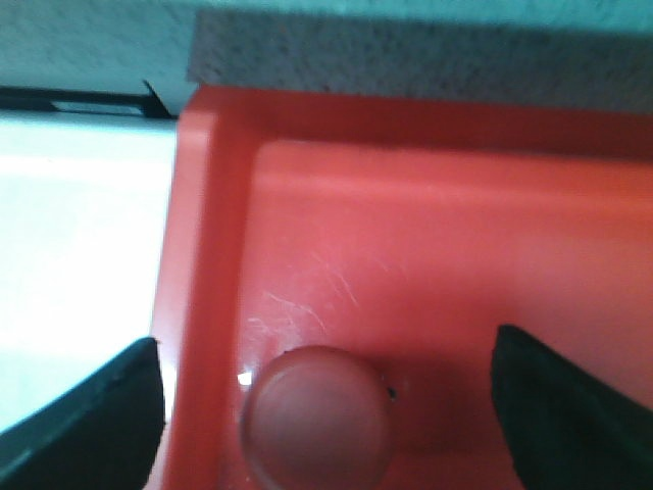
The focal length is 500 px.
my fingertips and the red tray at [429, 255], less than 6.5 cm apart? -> No.
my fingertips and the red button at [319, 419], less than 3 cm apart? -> Yes.
